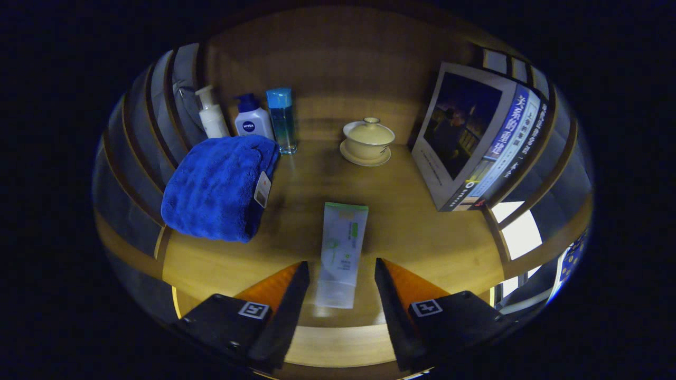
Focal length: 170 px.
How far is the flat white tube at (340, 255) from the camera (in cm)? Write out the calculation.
Actual size ≈ 5.2 cm
Edges: (321, 254), (360, 258)
Apparent size = √((360 - 321)² + (258 - 254)²) = 39 px
Depth = focal length · actual size / apparent size = 170 · 5.2 / 39 = 22.7 cm
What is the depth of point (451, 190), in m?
0.231
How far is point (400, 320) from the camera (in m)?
0.064
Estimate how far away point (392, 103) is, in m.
0.297
